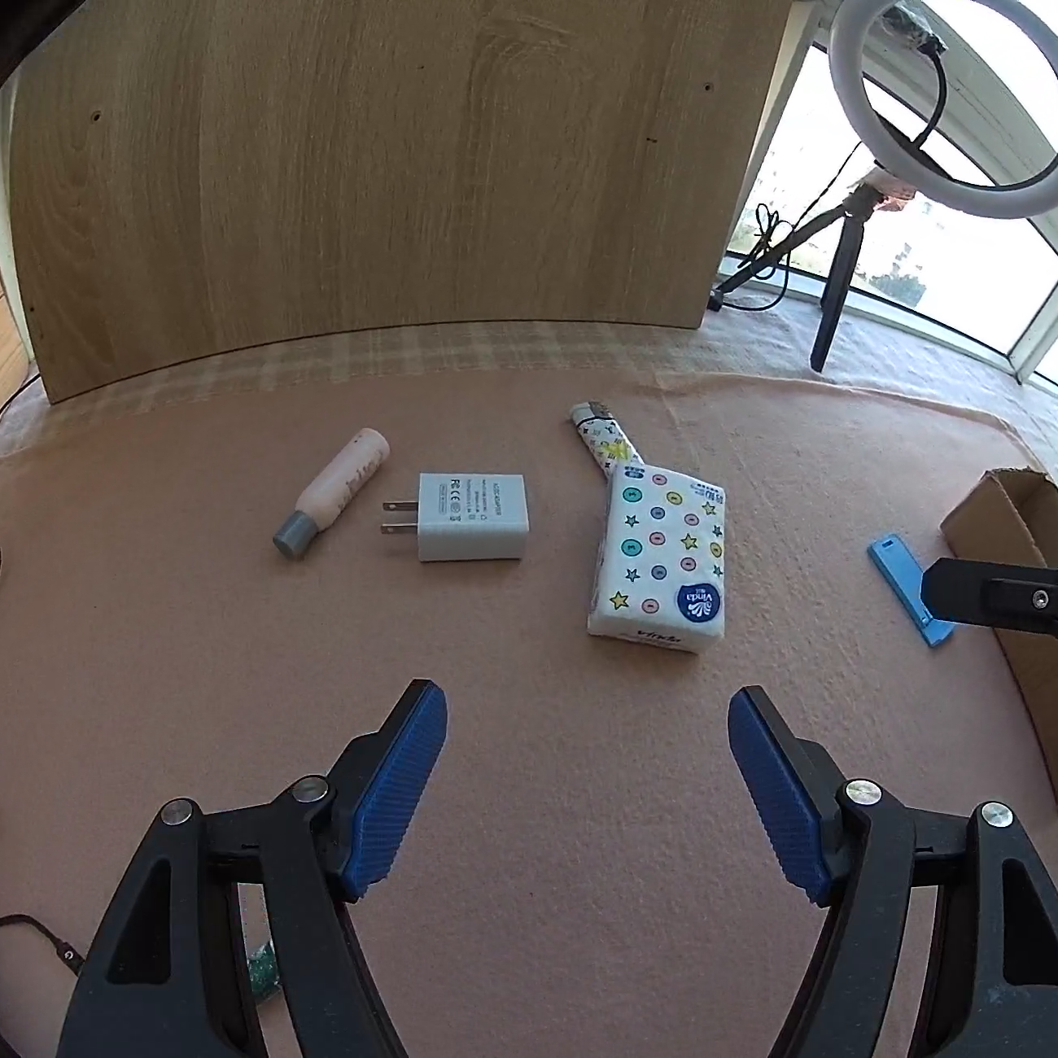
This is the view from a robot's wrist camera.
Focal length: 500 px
- breadth of the patterned tissue pack (metres): 0.055
- front-most of the white plug adapter, the blue phone stand: white plug adapter
- the wooden board at (391, 180) distance from the blue phone stand at (903, 583) (metres): 0.406
- more distant: the patterned lighter or the small pink tube: patterned lighter
